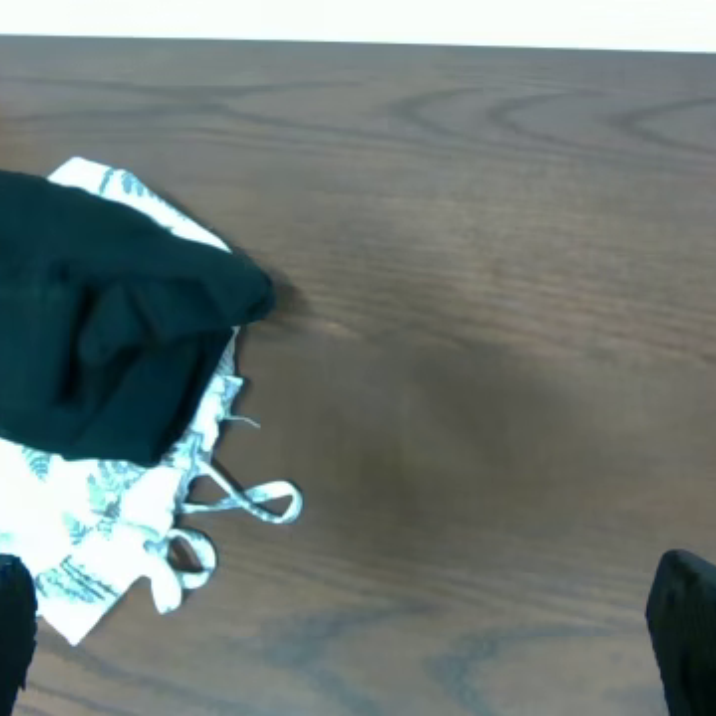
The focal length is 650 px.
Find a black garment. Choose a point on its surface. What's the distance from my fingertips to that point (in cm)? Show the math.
Where the fingertips would meet: at (323, 587), depth ≈ 9.5 cm
Black garment: at (38, 317), depth ≈ 33.7 cm
Ahead = object depth - fingertip depth = 33.7 - 9.5 = 24.2 cm
Right of the fingertips ≈ -15.2 cm
Down from the fingertips ≈ -5.5 cm
Straight-line distance = sqrt(ahead^2 + right^2 + down^2) = sqrt(24.2^2 + (-15.2)^2 + (-5.5)^2) = 29.1 cm
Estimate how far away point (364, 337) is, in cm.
48.3
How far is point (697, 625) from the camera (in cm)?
8.3
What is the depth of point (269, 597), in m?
0.40
